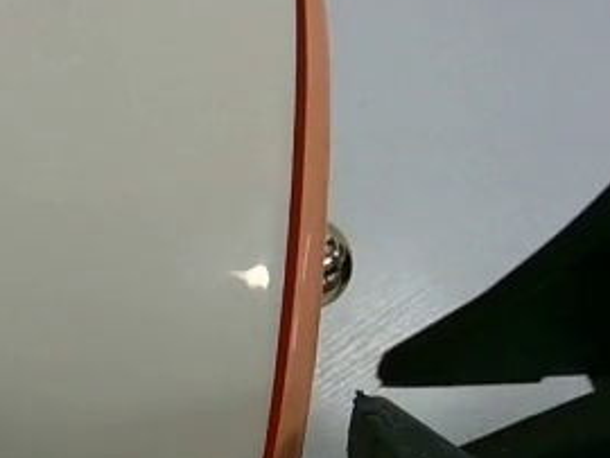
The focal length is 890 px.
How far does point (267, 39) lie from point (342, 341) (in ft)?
0.913

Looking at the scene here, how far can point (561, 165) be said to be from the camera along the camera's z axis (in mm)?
519

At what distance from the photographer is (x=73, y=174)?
0.483ft

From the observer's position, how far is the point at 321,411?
1.375 ft

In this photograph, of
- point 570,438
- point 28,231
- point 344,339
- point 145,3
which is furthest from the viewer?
point 344,339

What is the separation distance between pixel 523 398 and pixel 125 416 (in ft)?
1.148

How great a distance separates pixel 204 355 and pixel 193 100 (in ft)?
0.154

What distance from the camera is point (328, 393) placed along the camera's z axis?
0.423m

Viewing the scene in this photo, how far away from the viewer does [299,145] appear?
6.52 inches

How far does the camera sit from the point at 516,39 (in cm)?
54.1

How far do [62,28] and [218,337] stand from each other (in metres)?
0.063

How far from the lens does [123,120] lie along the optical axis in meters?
0.155

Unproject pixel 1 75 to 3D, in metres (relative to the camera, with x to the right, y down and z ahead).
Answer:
(-0.052, -0.027, 0.149)

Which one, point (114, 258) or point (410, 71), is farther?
point (410, 71)

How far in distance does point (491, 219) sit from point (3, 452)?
1.262 ft

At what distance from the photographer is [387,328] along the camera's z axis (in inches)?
17.55

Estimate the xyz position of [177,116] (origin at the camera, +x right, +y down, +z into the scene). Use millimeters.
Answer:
(-23, -20, 159)

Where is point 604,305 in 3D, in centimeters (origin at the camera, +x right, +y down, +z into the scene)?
(9.5, 2.5, 29.7)

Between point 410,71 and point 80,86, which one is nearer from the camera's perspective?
point 80,86

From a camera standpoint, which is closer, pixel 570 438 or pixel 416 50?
pixel 570 438

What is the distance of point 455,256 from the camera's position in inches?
18.67

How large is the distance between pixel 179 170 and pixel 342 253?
29.7cm

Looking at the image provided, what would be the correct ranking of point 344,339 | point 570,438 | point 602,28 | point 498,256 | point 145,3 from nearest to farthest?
point 145,3 < point 570,438 < point 344,339 < point 498,256 < point 602,28
